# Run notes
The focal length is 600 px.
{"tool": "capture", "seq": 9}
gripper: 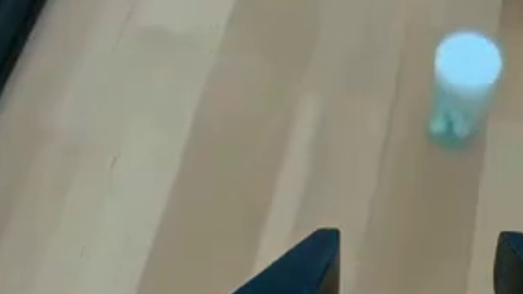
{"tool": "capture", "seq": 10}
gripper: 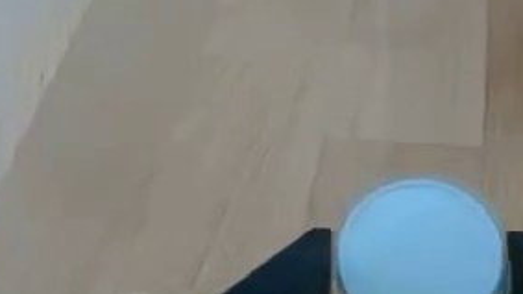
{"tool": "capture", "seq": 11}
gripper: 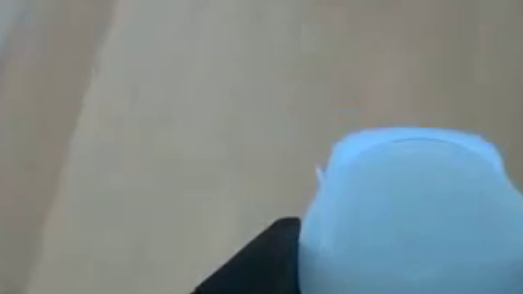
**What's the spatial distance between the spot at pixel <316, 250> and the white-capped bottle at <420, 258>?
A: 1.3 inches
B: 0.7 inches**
B

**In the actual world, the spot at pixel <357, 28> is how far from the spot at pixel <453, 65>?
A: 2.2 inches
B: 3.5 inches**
A

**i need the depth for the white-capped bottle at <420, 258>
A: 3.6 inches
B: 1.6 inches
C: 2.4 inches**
A

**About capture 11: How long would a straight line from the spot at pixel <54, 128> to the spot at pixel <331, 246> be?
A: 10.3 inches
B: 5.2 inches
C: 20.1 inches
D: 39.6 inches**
A

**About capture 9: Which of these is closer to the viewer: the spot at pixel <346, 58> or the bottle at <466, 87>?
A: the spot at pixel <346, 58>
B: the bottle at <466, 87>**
B

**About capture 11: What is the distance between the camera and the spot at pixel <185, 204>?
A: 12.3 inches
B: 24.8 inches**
A

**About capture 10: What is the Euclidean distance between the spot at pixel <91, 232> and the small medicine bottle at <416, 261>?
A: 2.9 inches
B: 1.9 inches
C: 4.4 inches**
C

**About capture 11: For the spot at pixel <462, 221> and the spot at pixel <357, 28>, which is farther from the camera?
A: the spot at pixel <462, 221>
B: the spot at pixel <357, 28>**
B

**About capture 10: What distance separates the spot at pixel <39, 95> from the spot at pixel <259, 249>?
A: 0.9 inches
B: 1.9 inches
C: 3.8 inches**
C

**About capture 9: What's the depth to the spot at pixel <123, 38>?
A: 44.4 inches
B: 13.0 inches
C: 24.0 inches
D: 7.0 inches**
B

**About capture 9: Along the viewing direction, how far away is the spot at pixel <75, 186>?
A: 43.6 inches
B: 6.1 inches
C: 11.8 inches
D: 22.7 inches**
C

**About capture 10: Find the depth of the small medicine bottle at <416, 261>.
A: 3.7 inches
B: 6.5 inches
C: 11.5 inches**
A

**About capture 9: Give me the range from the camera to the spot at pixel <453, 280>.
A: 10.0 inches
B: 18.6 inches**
A

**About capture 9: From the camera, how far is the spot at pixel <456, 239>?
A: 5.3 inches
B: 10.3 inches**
B

